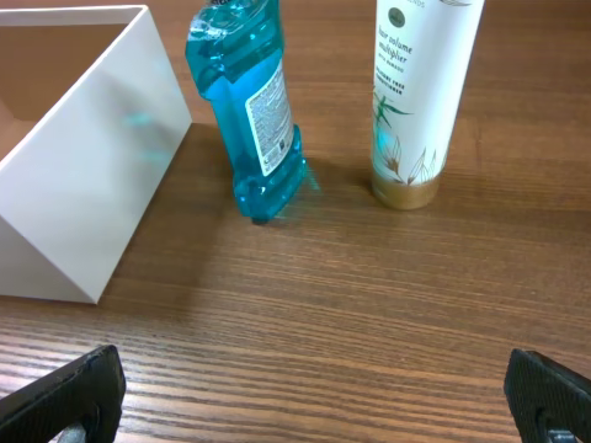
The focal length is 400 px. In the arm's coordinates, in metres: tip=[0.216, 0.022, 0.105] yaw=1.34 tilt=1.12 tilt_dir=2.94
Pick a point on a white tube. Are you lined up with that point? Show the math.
White tube: at (418, 92)
Going straight down, the gripper lands: below the image
Gap right in the image ≈ 0.046 m
Gap up in the image ≈ 0.150 m
Image right, in the arm's axes = (cos(yaw), sin(yaw)) = (cos(1.34), sin(1.34)) = (0.229, 0.973)
Image up, in the arm's axes = (-sin(yaw), cos(yaw)) = (-0.973, 0.229)
Move = gap right · image right + gap up · image up = 0.046 · (0.229, 0.973) + 0.150 · (-0.973, 0.229) = (-0.135, 0.079) m
Goal = tip + move = (0.216, 0.022) + (-0.135, 0.079) = (0.081, 0.101) m
Length of the move = √((-0.135)² + 0.079²) = 0.156 m
Lined up (within 0.02 m)? 0.156 ≥ 0.02, so no
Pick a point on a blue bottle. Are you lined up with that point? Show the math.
Blue bottle: at (246, 105)
Going straight down, the gripper lands: below the image
Gap right in the image ≈ -0.045 m
Gap up in the image ≈ 0.149 m
Image right, in the arm's axes = (cos(yaw), sin(yaw)) = (cos(1.34), sin(1.34)) = (0.229, 0.973)
Image up, in the arm's axes = (-sin(yaw), cos(yaw)) = (-0.973, 0.229)
Move = gap right · image right + gap up · image up = -0.045 · (0.229, 0.973) + 0.149 · (-0.973, 0.229) = (-0.155, -0.010) m
Goal = tip + move = (0.216, 0.022) + (-0.155, -0.010) = (0.061, 0.012) m
Length of the move = √((-0.155)² + (-0.010)²) = 0.155 m
Lined up (within 0.02 m)? 0.155 ≥ 0.02, so no
